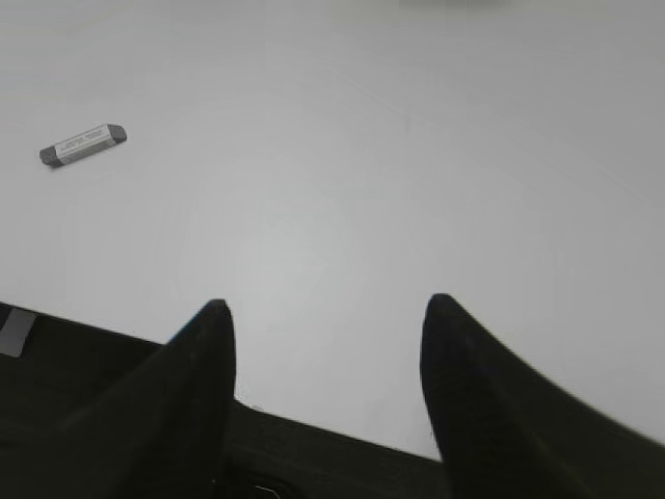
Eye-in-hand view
How far forward, along the gripper's axis, is the eraser from the tips of the jaws? Round it. Still 0.31 metres.
In order to align with the eraser, should the arm translate left or right? I'm going with left.
